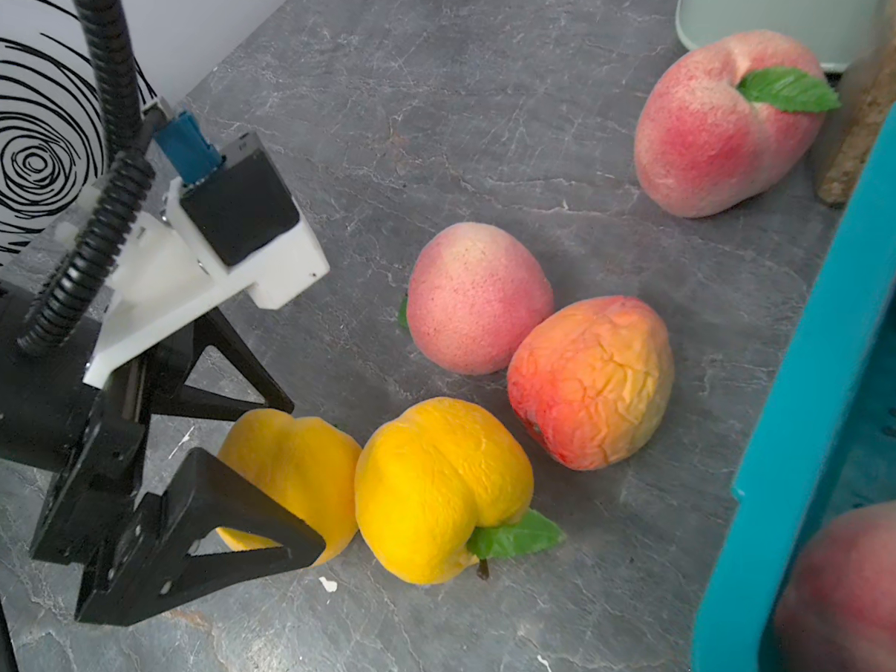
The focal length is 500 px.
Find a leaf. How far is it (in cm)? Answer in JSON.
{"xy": [792, 90], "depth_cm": 21.8}
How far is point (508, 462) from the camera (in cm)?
20.6
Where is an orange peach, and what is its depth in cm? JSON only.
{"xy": [589, 372], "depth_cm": 20.0}
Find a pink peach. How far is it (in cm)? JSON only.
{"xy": [718, 146], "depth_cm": 22.8}
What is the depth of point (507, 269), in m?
0.235
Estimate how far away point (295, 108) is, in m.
0.445
